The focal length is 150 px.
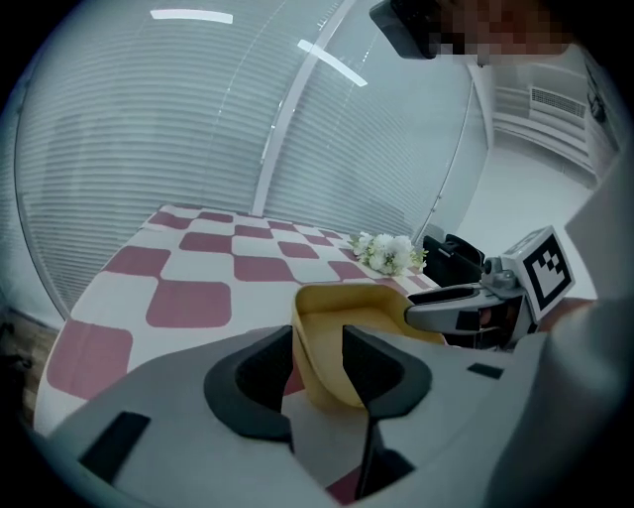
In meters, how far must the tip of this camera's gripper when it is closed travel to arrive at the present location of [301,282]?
0.127

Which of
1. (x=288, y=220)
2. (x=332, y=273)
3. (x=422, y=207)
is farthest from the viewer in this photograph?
(x=422, y=207)

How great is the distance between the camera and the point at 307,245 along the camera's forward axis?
36.9 centimetres

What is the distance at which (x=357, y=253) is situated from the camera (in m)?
0.407

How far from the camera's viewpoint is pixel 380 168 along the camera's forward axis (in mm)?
560

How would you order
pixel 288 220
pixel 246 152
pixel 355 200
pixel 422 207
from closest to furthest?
pixel 246 152
pixel 288 220
pixel 355 200
pixel 422 207

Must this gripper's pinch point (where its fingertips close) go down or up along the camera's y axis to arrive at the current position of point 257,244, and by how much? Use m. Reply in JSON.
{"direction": "up", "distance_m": 0.071}

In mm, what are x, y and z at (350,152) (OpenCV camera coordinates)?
(112, -363, 472)

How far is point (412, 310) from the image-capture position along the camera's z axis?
15.2 cm

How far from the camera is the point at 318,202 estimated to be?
20.83 inches

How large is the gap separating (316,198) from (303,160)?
0.461 ft

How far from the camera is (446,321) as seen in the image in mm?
112

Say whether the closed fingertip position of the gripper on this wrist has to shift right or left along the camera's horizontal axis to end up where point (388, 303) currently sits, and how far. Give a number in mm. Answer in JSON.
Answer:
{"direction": "right", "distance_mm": 93}

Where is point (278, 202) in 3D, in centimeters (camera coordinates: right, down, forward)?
(-13.2, -16.5, 46.5)

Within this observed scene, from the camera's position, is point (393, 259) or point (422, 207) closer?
point (393, 259)

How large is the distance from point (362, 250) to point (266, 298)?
288mm

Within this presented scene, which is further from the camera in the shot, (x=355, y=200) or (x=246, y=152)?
(x=355, y=200)

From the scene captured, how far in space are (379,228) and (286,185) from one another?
1.761 feet

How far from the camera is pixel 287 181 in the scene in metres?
0.440

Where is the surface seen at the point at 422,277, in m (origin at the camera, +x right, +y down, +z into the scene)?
(0.371, 0.087, 0.470)

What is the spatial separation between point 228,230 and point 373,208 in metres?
0.610

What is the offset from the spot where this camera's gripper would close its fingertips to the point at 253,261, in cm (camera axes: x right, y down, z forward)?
(-11.7, -4.0, 12.4)

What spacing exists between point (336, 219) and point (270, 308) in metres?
0.500

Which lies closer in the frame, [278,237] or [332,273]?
[332,273]

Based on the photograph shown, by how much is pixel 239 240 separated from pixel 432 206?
1.203 metres

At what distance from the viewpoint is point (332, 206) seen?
1.849ft

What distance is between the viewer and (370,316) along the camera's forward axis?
7.51 inches
